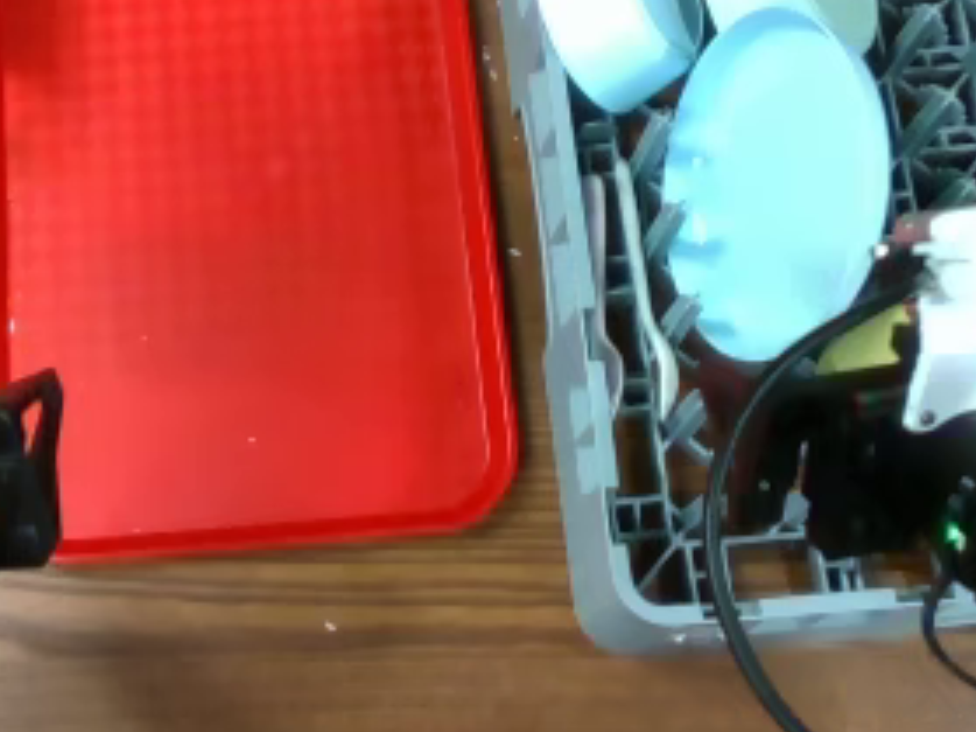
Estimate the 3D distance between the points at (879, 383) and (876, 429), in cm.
1.9
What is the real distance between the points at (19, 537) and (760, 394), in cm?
28.3
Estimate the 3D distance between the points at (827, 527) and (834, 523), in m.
0.003
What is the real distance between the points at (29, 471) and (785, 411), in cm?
28.2
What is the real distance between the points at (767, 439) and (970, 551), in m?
0.081
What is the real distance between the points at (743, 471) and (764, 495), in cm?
1.2
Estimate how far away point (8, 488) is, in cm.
59.4
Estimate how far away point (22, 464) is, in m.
0.592
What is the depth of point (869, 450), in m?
0.586
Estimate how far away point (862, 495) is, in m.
0.594
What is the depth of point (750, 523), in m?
0.619
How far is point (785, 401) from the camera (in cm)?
59.0
